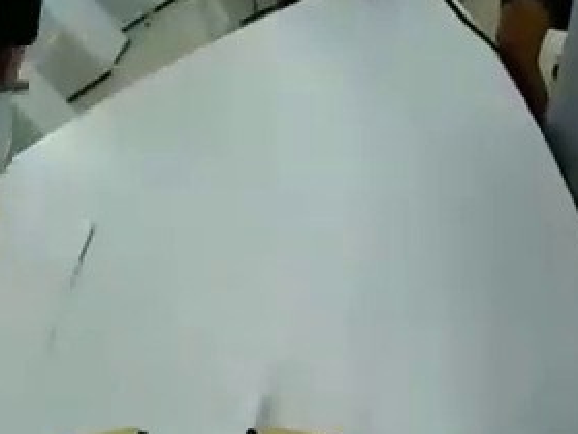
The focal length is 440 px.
The table at (343,207) sits 40.9 centimeters from the camera.
The spot at (399,213) lies at a distance from the table at (343,207) of about 5.8 centimeters.
Measured from the camera, the spot at (54,23) is 323.0 centimeters away.
The depth at the spot at (399,213) is 37.3 centimeters.
Between the spot at (488,203) and the spot at (3,48), the one lying at greater depth is the spot at (488,203).
Ranking the spot at (104,298) and the spot at (498,209) by depth, the farther comes out as the spot at (104,298).
Looking through the camera, the spot at (157,102) is about 79.0 centimeters away.
The straight-line distance between the spot at (54,23) and the spot at (104,298) is 377.0 centimeters.
